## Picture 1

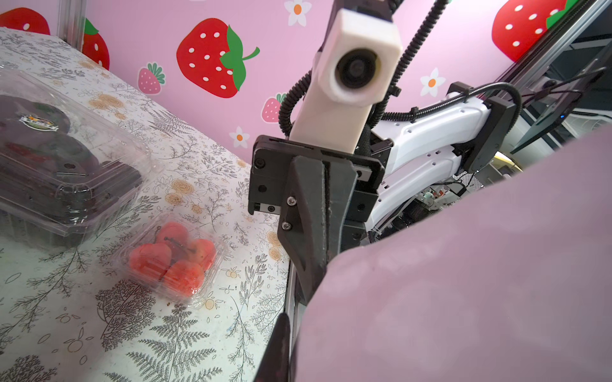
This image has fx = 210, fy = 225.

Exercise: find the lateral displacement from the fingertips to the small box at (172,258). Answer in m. 0.144 m left
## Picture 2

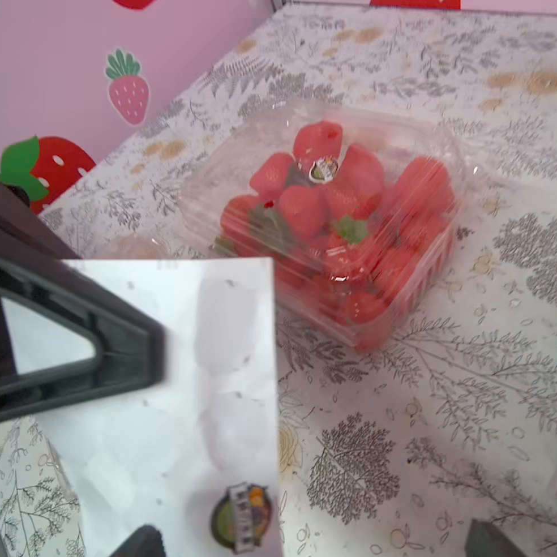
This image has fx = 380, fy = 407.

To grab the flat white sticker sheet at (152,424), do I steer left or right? left
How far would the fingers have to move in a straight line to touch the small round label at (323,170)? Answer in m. 0.223 m
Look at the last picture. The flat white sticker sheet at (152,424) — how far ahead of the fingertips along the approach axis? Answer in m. 0.019 m
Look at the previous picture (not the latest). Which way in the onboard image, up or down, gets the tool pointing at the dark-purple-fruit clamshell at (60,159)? up
